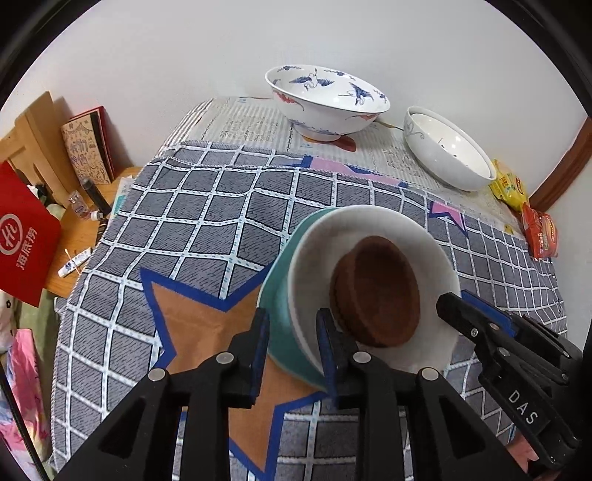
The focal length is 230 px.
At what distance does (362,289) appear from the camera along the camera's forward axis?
12.0cm

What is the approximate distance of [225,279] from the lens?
166 millimetres

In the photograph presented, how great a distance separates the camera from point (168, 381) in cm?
6.1

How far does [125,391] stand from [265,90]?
0.472 m

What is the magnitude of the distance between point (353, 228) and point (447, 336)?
9.9cm

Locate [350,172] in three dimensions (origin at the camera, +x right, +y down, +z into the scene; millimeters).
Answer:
(71, -103, 256)

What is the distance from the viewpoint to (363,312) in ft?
0.379

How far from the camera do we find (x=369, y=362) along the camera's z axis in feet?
0.238

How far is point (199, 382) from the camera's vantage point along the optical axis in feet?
0.204

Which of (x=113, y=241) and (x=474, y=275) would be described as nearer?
(x=113, y=241)

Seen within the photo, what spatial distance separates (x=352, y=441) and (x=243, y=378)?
139 mm

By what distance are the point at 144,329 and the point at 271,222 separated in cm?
14.0

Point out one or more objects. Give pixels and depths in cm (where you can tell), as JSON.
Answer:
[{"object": "white bowl", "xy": [374, 226], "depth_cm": 14.4}, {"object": "blue-crane bowl", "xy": [326, 100]}, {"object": "small brown dish", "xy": [377, 292]}, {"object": "red bag", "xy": [22, 237]}, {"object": "teal plate", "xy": [279, 292], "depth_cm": 14.3}]

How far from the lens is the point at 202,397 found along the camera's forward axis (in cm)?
5.6

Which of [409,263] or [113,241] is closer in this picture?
[409,263]

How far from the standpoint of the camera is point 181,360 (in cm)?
13.9

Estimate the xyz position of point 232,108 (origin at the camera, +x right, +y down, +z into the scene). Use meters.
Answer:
(-0.102, -0.252, 0.318)
